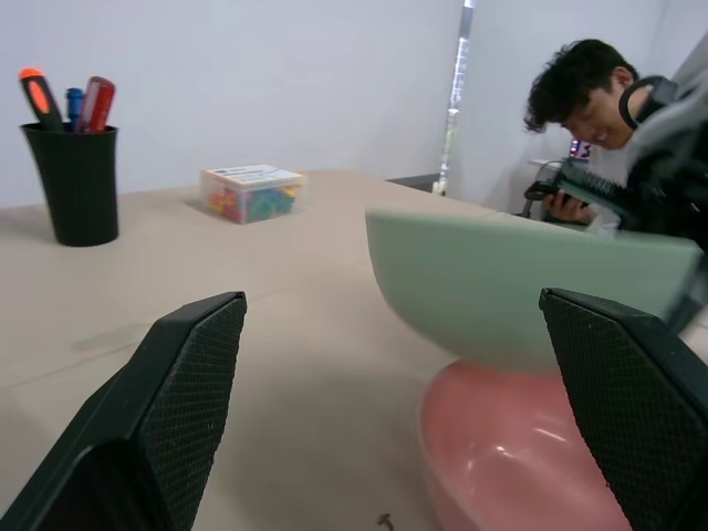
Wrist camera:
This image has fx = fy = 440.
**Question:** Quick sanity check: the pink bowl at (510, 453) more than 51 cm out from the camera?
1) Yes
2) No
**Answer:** 2

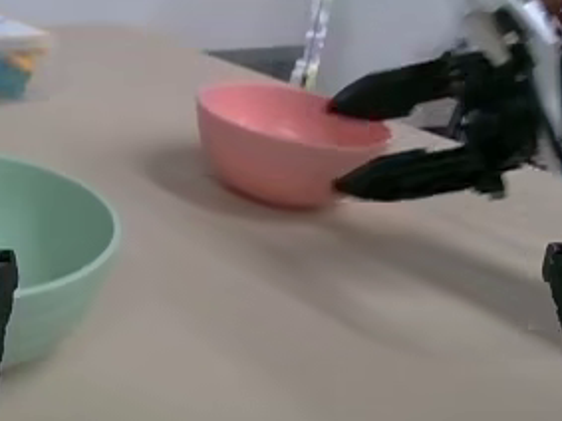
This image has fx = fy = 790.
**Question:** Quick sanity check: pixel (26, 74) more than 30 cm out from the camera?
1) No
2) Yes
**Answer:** 2

